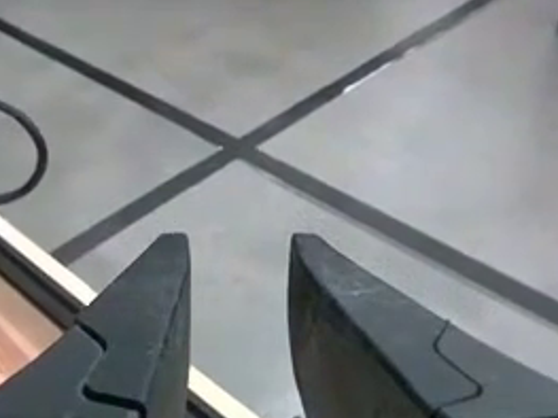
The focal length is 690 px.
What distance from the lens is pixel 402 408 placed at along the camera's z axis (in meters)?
0.070

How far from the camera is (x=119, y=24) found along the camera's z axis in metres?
2.792

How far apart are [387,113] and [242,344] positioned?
1.058 metres

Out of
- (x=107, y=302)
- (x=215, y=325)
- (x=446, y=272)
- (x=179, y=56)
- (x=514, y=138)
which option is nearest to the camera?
(x=107, y=302)

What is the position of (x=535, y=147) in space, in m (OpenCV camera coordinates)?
(0.764, -0.191, 2.190)

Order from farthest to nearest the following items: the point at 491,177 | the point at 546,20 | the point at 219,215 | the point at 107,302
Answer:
the point at 546,20
the point at 491,177
the point at 219,215
the point at 107,302

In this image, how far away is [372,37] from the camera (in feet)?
8.948

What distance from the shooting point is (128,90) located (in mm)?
2381

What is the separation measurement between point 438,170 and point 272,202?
50.7cm

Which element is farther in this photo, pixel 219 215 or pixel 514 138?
pixel 514 138

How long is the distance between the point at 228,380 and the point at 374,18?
6.055ft

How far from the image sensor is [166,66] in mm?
2507

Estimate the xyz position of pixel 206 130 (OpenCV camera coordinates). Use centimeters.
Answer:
(-23.5, -25.2, 218.8)

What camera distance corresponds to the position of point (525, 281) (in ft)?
5.772

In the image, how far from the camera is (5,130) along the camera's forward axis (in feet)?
7.104

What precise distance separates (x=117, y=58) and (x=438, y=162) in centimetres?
124.8

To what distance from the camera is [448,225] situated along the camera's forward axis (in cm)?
190.0

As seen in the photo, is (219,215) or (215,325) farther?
(219,215)

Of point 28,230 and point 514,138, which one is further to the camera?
point 514,138

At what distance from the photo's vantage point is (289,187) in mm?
1985

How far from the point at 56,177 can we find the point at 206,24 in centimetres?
110.5

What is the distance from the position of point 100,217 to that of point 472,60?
1507 mm

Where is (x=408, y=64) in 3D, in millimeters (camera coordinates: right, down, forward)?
(461, -528, 2560)
